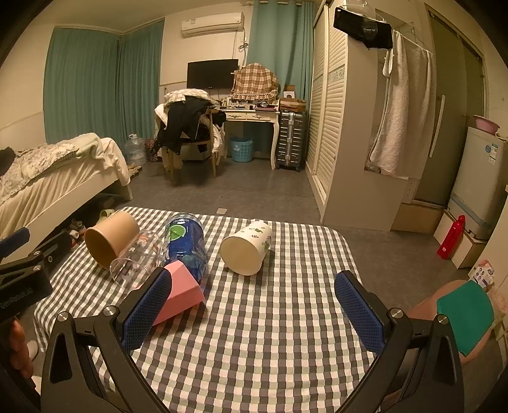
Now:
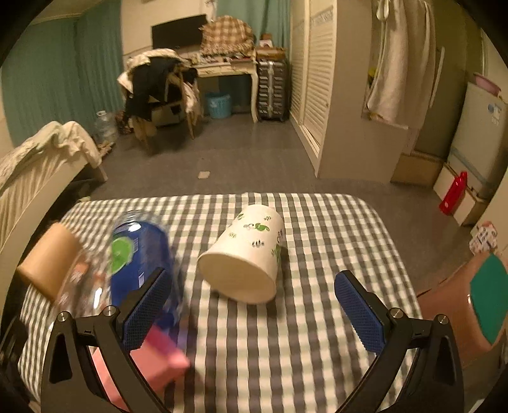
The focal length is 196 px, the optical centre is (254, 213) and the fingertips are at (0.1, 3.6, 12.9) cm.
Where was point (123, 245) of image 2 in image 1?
[179, 228]
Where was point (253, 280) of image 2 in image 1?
[250, 254]
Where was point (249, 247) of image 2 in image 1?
[250, 236]
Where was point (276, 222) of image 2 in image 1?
[267, 231]
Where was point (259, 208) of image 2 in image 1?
[259, 223]
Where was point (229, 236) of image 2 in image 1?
[240, 231]
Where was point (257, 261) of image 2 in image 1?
[253, 243]
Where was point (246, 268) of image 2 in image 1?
[247, 246]
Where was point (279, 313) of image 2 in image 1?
[263, 284]
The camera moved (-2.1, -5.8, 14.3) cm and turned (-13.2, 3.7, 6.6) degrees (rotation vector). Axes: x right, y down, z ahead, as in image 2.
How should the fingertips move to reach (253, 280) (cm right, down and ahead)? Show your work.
In image 1: (250, 254)
Lens distortion: small
Corrected for the turn = (250, 254) rotated by (13.2, -3.7, -6.6) degrees = (240, 209)
Shift in y = 209 - 280 = -71 px
Pixels from centre = 209 - 213 = -4 px
Depth = (focal length * move down - pixels from centre * move ahead) / shift = (196 * (-5.8) - (-4) * 14.3) / (-71) = (-1136.8 - (-57.2)) / (-71) = -1079.6 / (-71) = 15.2 cm
Right of the camera ≈ -0.1 cm
Down from the camera ≈ 5.4 cm
From the fingertips = (right, down, depth) - fingertips = (-0.1, 5.4, 15.2) - (0.1, 3.6, 12.9) = (-0.2, 1.8, 2.3) cm
If I closed now, would that point be between the fingertips? no
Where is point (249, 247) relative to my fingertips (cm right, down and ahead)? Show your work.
In image 1: (250, 236)
Lens distortion: small
Corrected for the turn = (250, 236) rotated by (13.2, -3.7, -6.6) degrees = (237, 192)
Shift in y = 192 - 247 = -55 px
Pixels from centre = 192 - 213 = -21 px
Depth = (focal length * move down - pixels from centre * move ahead) / shift = (196 * (-5.8) - (-21) * 14.3) / (-55) = (-1136.8 - (-300.3)) / (-55) = -836.5 / (-55) = 15.2 cm
Right of the camera = (x - centre x) * depth / focal length = (249 - 254) * 15.2 / 196 = -0.4 cm
Down from the camera = (y - centre y) * depth / focal length = (247 - 213) * 15.2 / 196 = 2.6 cm
From the fingertips = (right, down, depth) - fingertips = (-0.4, 2.6, 15.2) - (0.1, 3.6, 12.9) = (-0.5, -1.0, 2.3) cm
If I closed now, would that point be between the fingertips? no
